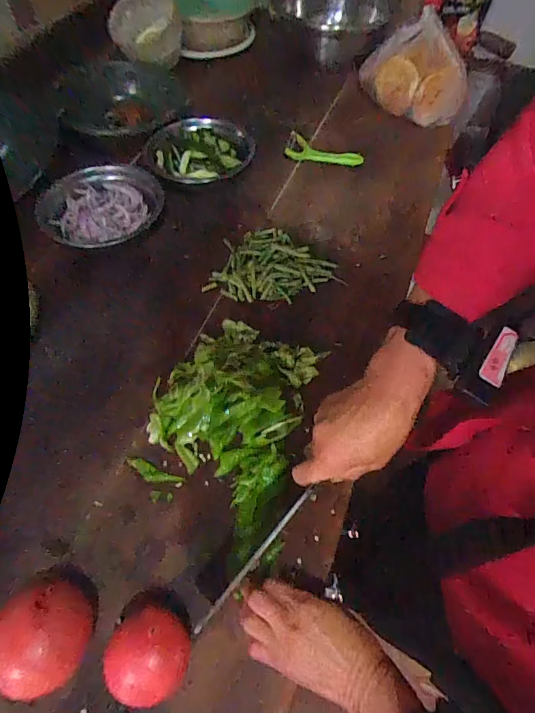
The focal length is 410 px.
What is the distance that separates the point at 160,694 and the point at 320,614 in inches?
5.69

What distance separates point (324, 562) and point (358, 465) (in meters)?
0.154

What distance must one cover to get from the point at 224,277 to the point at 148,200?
0.640 ft

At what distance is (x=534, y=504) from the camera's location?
0.853ft

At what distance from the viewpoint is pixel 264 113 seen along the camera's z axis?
1150mm

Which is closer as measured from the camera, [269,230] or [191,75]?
[269,230]

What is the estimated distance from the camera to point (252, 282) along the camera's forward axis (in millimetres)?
599

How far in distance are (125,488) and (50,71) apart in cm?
78.2

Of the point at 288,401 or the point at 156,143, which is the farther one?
the point at 156,143

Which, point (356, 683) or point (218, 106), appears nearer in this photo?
point (356, 683)

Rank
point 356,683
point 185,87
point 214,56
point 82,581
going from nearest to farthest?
point 356,683 → point 82,581 → point 214,56 → point 185,87

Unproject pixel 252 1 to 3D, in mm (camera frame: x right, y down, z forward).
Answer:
(-39, -956, 1092)

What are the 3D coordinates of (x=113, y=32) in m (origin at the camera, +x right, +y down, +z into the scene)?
(-0.314, -0.660, 0.827)

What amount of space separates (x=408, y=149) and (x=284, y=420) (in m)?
0.728

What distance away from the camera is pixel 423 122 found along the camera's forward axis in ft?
2.809

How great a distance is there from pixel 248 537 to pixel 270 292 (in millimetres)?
333

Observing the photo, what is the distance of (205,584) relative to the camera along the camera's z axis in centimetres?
40.5

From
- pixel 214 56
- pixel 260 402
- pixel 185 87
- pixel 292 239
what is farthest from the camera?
pixel 185 87

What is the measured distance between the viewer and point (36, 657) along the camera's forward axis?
33.1 centimetres

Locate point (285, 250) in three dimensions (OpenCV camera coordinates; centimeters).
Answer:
(2.8, -16.7, 63.8)

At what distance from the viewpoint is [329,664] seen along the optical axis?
0.329 metres

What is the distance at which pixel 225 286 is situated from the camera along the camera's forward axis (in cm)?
59.4

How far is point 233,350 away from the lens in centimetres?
53.1
